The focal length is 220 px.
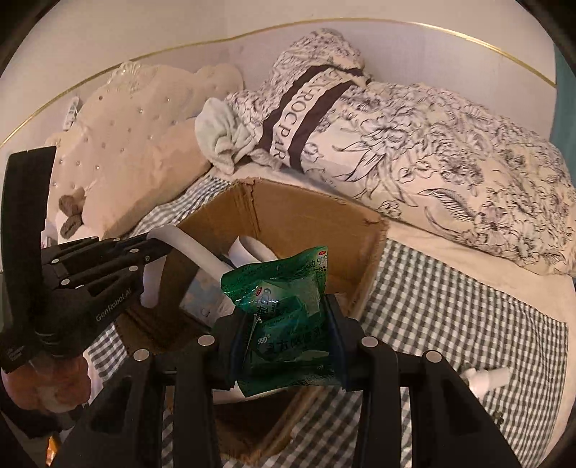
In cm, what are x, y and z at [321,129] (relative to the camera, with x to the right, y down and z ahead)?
(7.3, -24.3, 43.3)

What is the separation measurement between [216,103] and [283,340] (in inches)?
31.40

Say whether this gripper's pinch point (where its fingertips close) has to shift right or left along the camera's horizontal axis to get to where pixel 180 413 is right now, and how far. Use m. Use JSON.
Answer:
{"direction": "left", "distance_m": 0.029}

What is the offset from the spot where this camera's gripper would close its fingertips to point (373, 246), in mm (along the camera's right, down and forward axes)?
(101, -31, 124)

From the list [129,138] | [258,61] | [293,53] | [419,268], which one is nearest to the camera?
[419,268]

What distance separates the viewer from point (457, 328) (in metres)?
0.26

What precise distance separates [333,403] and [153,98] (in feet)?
4.93

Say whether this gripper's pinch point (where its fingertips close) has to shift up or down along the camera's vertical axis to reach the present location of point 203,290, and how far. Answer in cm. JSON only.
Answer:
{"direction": "down", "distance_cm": 3.0}

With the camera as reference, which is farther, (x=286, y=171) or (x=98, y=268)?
(x=286, y=171)

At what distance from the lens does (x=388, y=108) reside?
418 millimetres

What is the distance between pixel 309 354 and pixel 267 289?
0.121 feet

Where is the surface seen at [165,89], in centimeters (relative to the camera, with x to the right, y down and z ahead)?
(-73.3, -91.2, 94.2)

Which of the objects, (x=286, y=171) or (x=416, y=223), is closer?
(x=416, y=223)

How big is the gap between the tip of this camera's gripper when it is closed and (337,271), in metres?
0.23

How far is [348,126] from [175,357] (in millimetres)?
478

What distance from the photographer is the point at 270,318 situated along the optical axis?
98 millimetres

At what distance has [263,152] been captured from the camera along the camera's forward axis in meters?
0.62

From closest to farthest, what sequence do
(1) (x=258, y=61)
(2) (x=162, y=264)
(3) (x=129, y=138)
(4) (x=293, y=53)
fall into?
(2) (x=162, y=264), (4) (x=293, y=53), (3) (x=129, y=138), (1) (x=258, y=61)

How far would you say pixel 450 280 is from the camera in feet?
1.06

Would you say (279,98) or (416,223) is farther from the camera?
(279,98)

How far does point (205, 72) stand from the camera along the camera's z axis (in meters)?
1.10

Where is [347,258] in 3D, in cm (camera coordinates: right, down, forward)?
(8.6, 2.4, 31.2)

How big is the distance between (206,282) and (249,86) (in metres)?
1.62

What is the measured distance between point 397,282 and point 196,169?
2.037ft

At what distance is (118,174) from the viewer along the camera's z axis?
1.657ft

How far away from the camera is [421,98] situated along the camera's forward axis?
16.85 inches

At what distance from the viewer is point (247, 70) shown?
1.25 m
